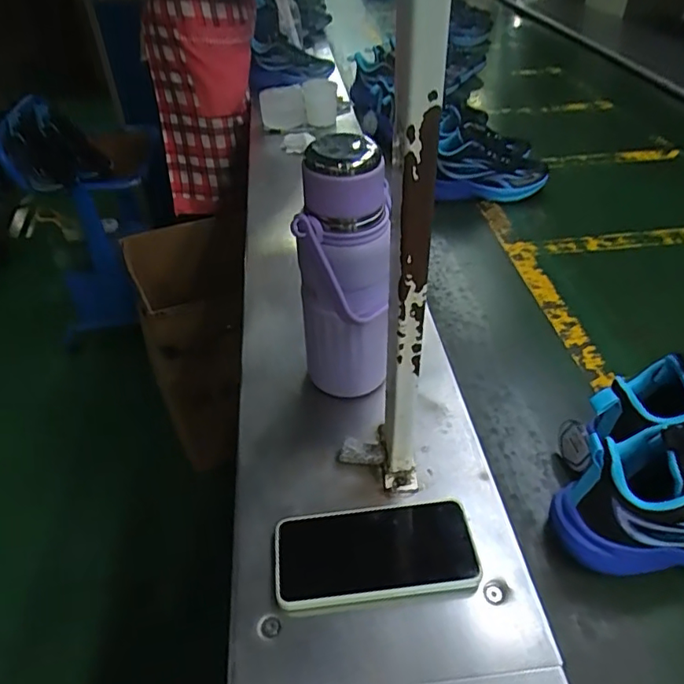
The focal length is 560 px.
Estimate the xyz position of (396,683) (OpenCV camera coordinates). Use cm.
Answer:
(3.9, 24.1, 39.6)

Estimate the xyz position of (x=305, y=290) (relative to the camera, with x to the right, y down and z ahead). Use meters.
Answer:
(-0.036, -0.051, 0.553)

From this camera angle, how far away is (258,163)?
3.803ft

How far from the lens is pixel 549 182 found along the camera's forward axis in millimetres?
987

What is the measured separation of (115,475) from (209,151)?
1023 millimetres

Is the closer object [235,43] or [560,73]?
[235,43]

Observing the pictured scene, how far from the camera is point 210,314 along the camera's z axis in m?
1.10

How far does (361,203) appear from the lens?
459 millimetres

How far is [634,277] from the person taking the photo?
78.6 cm

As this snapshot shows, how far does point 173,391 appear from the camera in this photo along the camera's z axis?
1.23 metres

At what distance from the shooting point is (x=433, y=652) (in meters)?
0.41

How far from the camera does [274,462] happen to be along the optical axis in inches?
21.66

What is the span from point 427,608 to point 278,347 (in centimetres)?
34.3

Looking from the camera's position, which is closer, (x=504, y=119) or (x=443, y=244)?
(x=443, y=244)

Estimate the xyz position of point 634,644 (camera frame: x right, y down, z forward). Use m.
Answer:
(0.226, 0.233, 0.432)

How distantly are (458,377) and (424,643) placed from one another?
29.9cm

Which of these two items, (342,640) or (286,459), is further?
(286,459)

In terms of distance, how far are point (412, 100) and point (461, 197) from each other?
2.270 ft

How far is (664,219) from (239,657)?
2.859 feet

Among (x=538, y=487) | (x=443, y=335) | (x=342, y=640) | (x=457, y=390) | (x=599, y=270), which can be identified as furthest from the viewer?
(x=599, y=270)

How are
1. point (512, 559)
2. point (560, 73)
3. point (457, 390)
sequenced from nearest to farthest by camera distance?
point (512, 559), point (457, 390), point (560, 73)

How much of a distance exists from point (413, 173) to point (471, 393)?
354 millimetres

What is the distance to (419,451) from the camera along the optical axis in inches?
21.37
